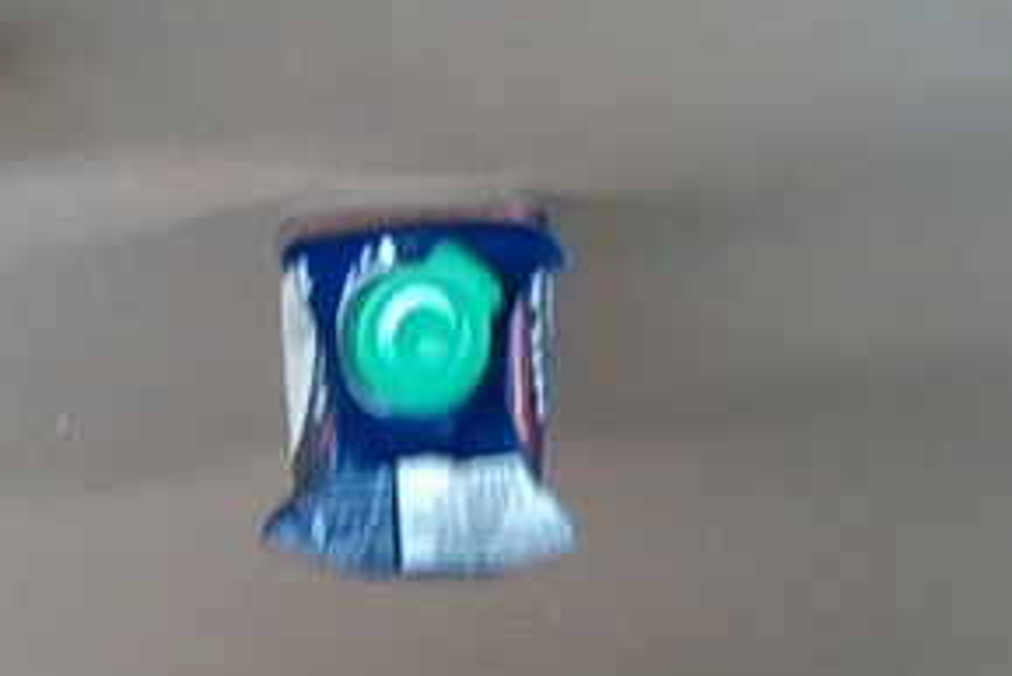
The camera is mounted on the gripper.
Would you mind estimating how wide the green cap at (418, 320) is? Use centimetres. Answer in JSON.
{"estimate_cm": 3.1}

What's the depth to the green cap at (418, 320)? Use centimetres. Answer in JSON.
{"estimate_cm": 27.7}

